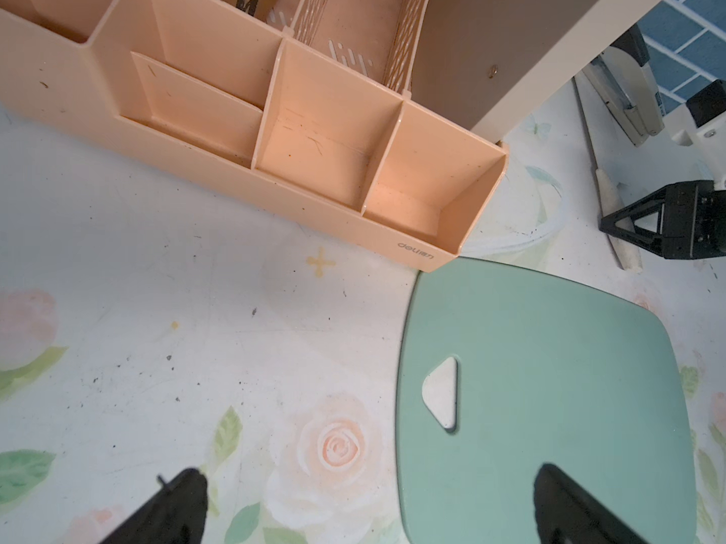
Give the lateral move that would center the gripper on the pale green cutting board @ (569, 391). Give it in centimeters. right by 19.5 centimeters
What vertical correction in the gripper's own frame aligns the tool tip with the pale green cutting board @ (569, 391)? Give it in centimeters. down by 16.2 centimeters
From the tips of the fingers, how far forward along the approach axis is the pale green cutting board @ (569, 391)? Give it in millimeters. roughly 186 millimeters
